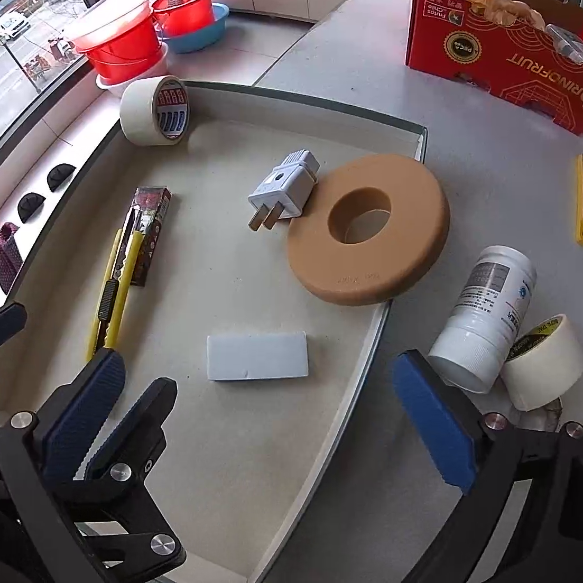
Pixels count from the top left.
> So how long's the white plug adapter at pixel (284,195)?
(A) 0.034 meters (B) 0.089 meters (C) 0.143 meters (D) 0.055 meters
(D)
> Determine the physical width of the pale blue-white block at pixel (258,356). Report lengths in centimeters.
2.3 centimeters
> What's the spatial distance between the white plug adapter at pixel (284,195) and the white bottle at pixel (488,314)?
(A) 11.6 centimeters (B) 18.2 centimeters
(A)
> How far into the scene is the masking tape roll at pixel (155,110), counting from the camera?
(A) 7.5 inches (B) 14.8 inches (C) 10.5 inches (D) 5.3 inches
(A)
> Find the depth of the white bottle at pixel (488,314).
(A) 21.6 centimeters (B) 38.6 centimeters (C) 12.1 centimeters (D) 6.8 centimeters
(C)
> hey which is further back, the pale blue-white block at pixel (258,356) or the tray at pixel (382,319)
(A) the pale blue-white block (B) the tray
(A)
